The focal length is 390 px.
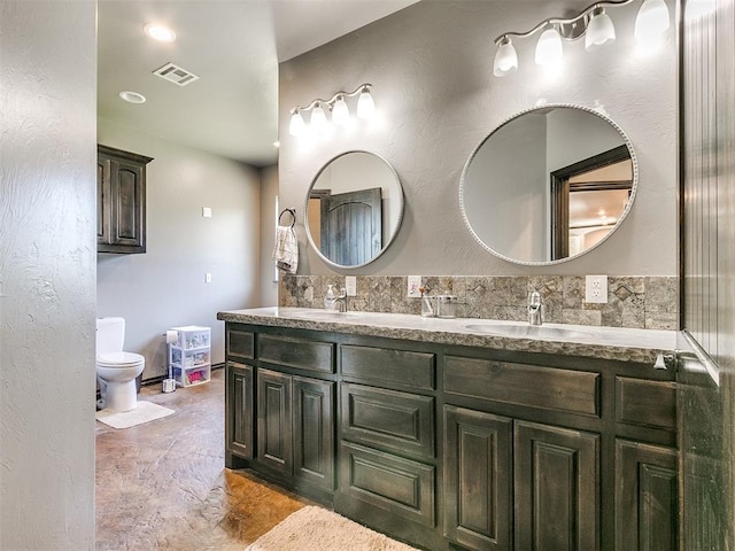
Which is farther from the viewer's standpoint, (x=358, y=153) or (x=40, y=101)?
(x=358, y=153)

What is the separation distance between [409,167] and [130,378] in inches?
112

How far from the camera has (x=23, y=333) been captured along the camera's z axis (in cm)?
81

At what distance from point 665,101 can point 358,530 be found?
2.20 metres

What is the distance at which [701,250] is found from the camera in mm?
744

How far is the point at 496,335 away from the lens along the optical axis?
1.37 meters

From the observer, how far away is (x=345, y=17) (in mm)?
2291

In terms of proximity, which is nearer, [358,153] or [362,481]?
[362,481]

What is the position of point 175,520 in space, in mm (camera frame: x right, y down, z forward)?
(-886, 1129, 1788)

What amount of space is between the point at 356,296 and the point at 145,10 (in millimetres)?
2024

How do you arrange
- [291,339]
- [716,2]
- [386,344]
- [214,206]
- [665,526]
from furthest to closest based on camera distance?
[214,206] → [291,339] → [386,344] → [665,526] → [716,2]

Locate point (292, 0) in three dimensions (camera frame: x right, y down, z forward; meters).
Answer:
(-0.41, -1.50, 2.11)

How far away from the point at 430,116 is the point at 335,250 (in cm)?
97

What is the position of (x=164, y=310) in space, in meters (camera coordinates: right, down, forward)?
(-2.20, 0.38, 4.21)

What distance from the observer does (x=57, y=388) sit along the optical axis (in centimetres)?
89

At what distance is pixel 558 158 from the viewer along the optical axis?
184 centimetres

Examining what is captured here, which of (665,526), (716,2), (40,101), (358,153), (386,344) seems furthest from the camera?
(358,153)

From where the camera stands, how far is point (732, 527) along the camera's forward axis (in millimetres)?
482

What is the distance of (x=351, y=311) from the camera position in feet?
7.83

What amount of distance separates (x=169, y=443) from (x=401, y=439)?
1881 millimetres

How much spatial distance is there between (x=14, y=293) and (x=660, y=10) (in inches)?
91.8

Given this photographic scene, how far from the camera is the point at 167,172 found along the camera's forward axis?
13.7 ft

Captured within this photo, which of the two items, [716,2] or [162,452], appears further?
[162,452]
